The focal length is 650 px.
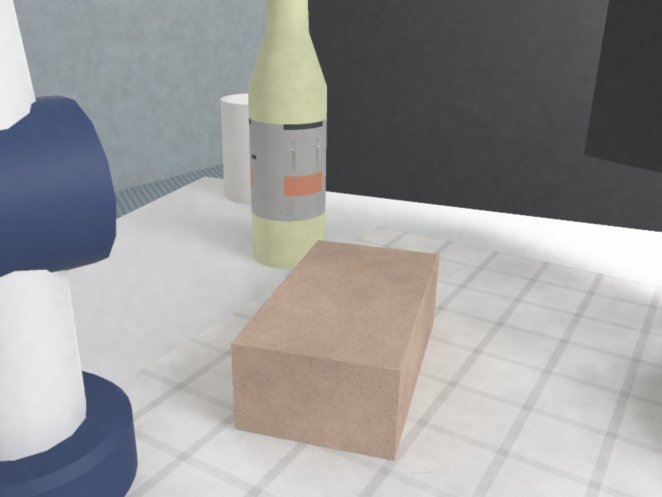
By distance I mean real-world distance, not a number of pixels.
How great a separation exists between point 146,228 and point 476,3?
0.496 m

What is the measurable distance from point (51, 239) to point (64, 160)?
1.12 inches

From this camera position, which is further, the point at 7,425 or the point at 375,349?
the point at 375,349

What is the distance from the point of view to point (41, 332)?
24.6cm

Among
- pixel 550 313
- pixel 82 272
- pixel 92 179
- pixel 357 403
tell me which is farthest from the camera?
pixel 82 272

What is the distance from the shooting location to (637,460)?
31.4 cm

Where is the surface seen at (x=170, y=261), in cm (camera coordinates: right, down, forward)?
(-13.1, 1.0, 53.0)

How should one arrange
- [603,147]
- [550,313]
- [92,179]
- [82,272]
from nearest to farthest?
[92,179]
[550,313]
[82,272]
[603,147]

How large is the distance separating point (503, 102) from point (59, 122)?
0.697m

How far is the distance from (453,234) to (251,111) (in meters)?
0.224

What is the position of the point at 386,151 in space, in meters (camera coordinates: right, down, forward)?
(0.078, -0.135, 0.914)

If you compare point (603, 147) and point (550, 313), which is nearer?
point (550, 313)

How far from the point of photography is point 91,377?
309 millimetres

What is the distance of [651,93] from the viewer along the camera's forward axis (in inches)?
19.88

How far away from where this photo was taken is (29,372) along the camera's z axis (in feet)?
0.807

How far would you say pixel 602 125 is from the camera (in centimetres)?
54.5

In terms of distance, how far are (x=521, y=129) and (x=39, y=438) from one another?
72.3cm

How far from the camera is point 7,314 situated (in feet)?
0.770

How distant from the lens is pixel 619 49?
0.519 metres

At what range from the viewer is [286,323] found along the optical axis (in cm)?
32.8

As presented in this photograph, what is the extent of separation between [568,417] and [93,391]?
239 mm

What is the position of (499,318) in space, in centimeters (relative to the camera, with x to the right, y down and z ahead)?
(11.5, 4.8, 44.7)
